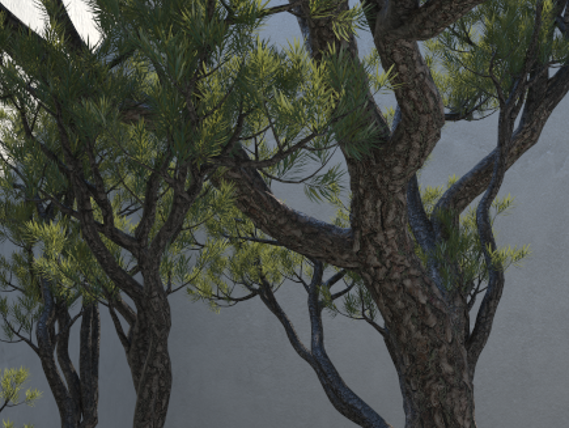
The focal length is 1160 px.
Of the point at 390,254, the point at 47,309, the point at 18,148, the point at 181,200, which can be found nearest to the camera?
the point at 181,200

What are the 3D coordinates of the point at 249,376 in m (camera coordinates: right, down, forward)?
(-0.15, 0.71, 5.07)

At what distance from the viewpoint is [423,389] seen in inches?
78.8

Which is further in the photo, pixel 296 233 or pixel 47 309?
pixel 47 309

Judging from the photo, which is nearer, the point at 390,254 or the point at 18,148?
the point at 18,148

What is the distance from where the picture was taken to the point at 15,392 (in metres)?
2.83

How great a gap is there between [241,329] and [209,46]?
386 cm

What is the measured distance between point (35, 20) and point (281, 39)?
126 centimetres

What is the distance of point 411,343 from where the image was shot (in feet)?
6.62

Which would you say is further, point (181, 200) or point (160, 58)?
point (181, 200)

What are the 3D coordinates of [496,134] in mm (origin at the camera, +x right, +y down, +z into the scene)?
(856, -320, 4892)

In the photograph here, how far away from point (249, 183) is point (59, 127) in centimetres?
56

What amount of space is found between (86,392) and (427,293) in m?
0.85

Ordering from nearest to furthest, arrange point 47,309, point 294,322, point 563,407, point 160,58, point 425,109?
point 160,58, point 425,109, point 47,309, point 563,407, point 294,322

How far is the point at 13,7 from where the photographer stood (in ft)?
13.6

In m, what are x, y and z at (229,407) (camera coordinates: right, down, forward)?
(-0.24, 0.86, 5.08)

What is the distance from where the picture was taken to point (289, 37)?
5.17 metres

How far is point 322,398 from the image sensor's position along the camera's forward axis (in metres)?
4.98

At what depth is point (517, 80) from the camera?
2.27m

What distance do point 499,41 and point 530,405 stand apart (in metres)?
2.79

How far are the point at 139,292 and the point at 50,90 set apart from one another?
0.35 m

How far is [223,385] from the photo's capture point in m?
5.10

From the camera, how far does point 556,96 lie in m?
2.33
